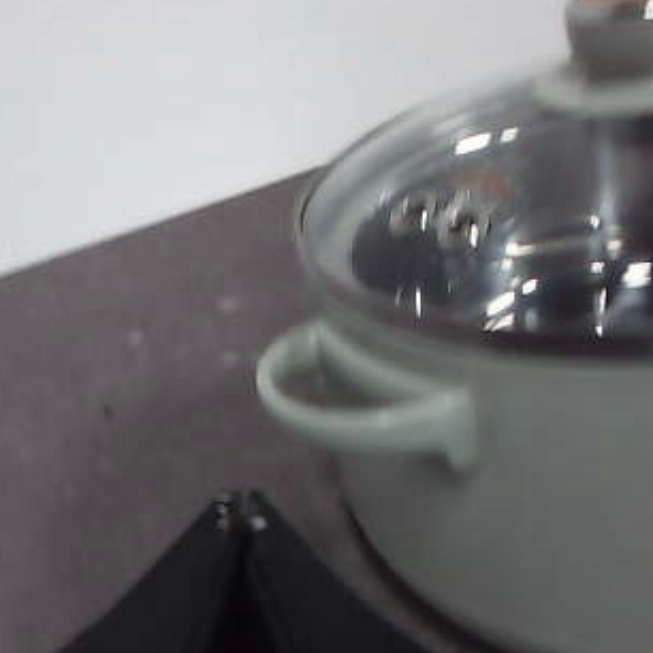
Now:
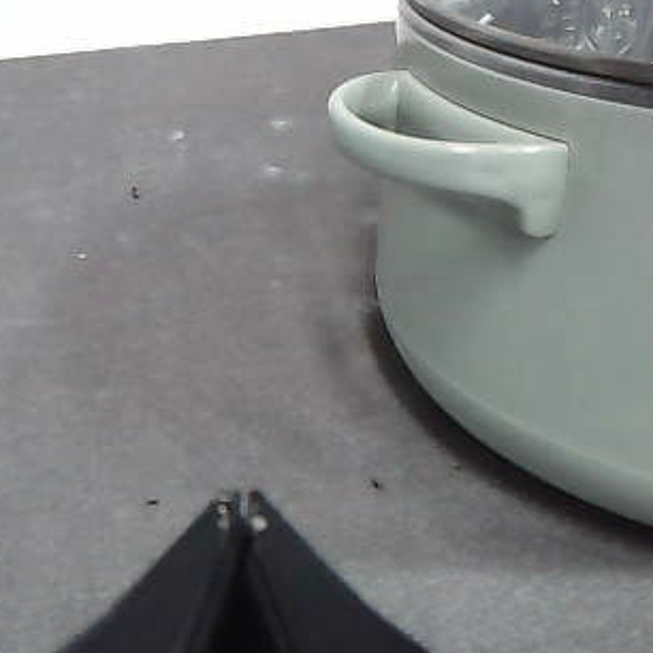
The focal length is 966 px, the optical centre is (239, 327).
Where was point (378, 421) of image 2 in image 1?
hidden
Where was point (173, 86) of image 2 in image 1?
[123, 284]
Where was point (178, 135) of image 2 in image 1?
[136, 338]
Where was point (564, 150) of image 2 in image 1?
[467, 395]
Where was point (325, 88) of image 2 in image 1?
[263, 259]
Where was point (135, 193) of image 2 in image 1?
[107, 411]
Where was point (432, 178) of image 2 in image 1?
[358, 441]
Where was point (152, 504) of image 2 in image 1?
out of view
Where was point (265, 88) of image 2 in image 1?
[208, 270]
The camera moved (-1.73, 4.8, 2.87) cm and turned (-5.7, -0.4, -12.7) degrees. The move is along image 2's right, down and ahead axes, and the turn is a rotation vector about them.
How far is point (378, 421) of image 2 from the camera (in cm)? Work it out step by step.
In image 1: hidden, so can't triangulate
Depth by eye ≈ 34.0 cm
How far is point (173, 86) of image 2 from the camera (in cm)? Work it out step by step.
In image 1: (123, 284)
Lens distortion: small
With the camera's turn undone = (123, 284) rotated by (5.7, 0.4, 12.7) degrees = (152, 164)
Disparity in y = 164 - 86 = 78 px
Pixels from centre = 164 - 327 = -163 px
Depth = (focal length * move down - pixels from centre * move ahead) / disparity = (966 * 4.8 - (-163) * 2.87) / 78 = (4636.8 - (-467.81)) / 78 = 5104.61 / 78 = 65.4 cm
